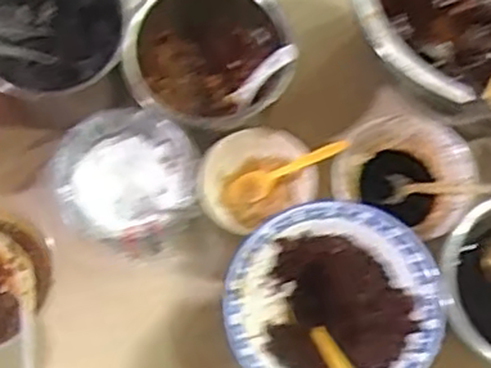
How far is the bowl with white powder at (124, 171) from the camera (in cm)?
73.9
